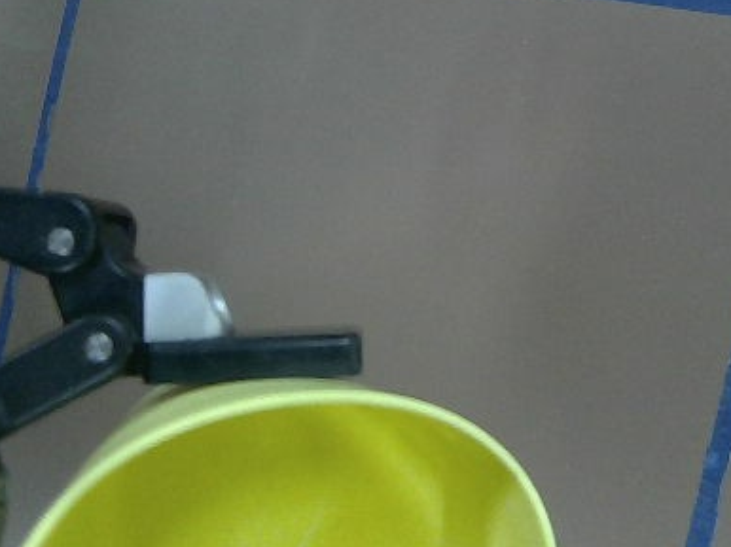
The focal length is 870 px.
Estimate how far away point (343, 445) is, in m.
0.192
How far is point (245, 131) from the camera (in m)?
0.462
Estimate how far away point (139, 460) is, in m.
0.179
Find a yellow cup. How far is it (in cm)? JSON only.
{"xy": [275, 494], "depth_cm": 19.5}
